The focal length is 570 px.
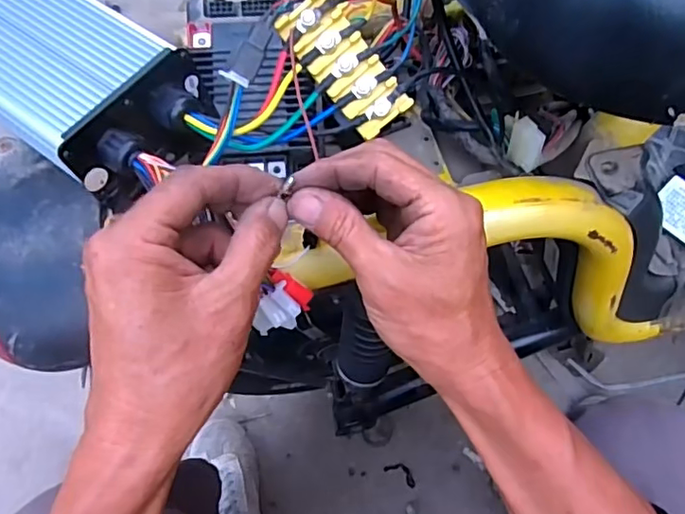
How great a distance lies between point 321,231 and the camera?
0.291 meters

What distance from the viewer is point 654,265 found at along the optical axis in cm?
52.5

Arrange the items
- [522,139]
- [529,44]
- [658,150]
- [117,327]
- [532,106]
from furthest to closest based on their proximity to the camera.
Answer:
[658,150] → [532,106] → [522,139] → [529,44] → [117,327]

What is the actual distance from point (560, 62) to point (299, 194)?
0.144 m

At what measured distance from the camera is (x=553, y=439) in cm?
27.7

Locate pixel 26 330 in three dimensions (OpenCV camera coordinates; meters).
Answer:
(-0.174, 0.041, 0.332)

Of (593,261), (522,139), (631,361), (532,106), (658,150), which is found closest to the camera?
(522,139)

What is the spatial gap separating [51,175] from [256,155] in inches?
4.95

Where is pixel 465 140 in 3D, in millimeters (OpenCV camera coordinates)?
(89, -84, 404)

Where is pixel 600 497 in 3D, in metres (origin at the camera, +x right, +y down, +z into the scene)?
(0.130, 0.121, 0.274)

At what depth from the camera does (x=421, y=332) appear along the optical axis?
278 millimetres

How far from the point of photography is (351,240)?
0.933ft

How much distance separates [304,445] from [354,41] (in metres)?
0.681

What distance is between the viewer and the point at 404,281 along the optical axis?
0.273 m

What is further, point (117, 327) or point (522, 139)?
point (522, 139)

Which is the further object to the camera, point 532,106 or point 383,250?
point 532,106

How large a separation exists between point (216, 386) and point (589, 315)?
1.288 feet

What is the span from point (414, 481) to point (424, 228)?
0.642m

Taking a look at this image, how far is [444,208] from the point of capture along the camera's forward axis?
271 millimetres

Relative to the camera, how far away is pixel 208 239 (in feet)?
1.000

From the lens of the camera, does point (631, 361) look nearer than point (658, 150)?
No

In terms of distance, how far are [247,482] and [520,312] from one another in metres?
0.443

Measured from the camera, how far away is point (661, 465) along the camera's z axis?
333mm
